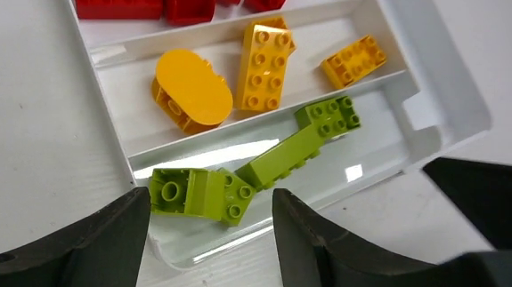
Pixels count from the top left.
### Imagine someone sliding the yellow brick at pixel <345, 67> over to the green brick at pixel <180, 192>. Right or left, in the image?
left

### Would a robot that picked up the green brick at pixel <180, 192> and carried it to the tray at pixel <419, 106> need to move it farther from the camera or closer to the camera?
farther

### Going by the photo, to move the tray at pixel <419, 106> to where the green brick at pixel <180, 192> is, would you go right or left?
left

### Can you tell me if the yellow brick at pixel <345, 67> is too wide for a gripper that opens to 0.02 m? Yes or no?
Yes

